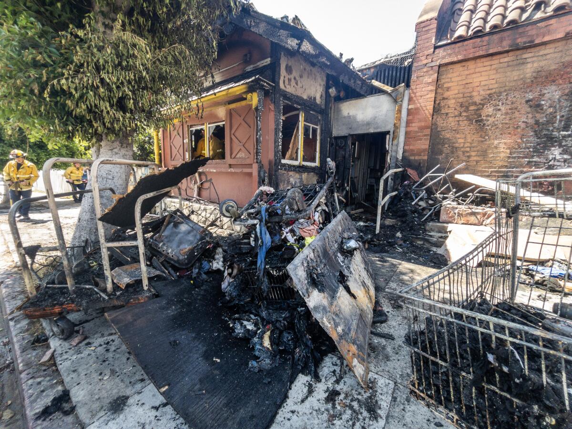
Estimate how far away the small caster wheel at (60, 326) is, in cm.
231.2
